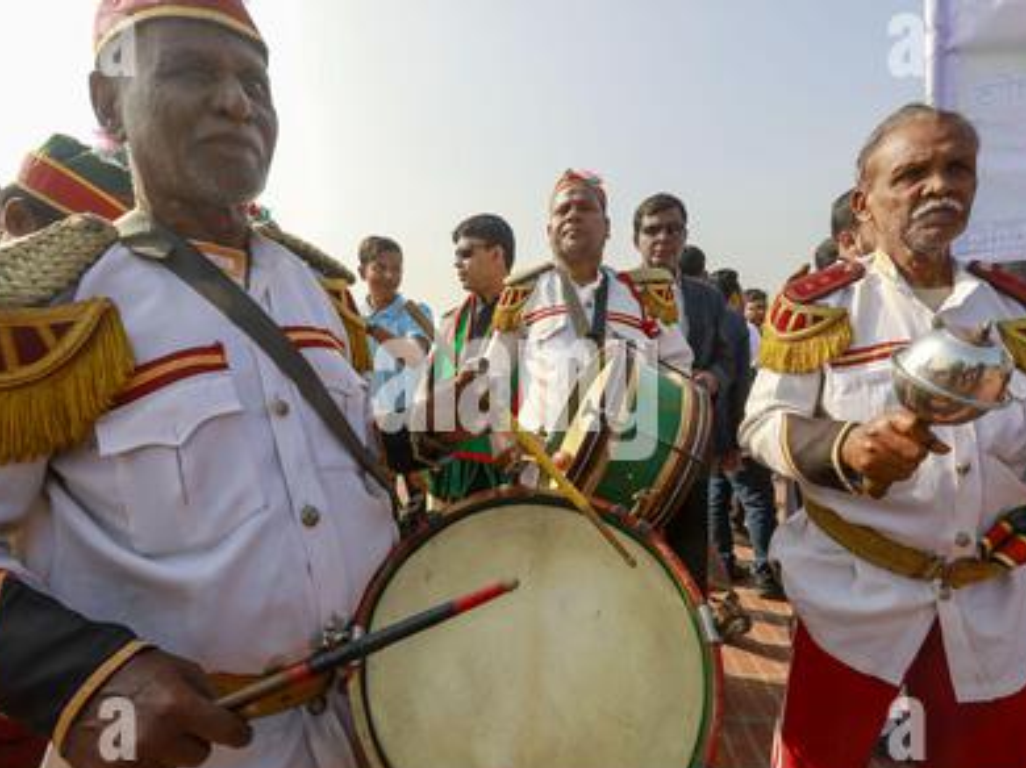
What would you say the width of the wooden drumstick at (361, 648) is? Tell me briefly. 0.02 m
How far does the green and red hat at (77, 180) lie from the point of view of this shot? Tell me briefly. Estimated at 2.13 m.
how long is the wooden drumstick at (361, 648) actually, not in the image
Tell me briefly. Around 0.39 m, longest side.
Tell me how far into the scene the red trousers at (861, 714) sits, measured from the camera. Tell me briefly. Its depth is about 1.70 m.
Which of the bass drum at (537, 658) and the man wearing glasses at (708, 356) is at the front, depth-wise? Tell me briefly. The bass drum is the nearer one.
